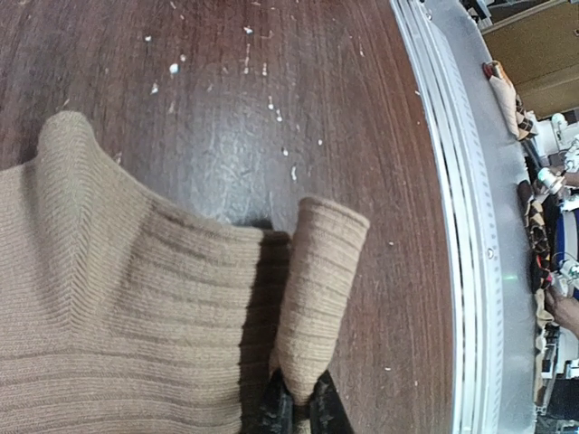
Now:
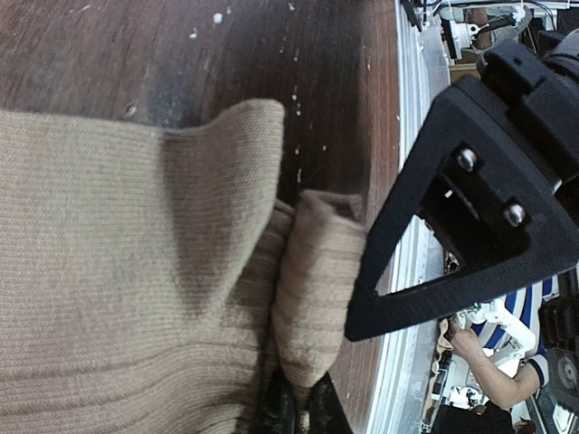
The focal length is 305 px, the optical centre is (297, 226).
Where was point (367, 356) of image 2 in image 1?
[435, 340]
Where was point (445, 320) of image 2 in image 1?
[540, 290]
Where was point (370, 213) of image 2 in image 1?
[400, 194]
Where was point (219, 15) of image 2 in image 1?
[174, 66]
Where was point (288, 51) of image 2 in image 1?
[253, 69]
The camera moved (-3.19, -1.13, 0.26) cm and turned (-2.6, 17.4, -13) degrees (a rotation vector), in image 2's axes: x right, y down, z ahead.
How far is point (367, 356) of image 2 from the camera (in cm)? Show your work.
Match in image 1: (435, 340)
Lens distortion: too large to triangulate
Estimated depth ≈ 18.9 cm
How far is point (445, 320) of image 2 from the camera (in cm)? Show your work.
Match in image 1: (540, 290)
Lens distortion: too large to triangulate
Estimated depth ≈ 51.9 cm
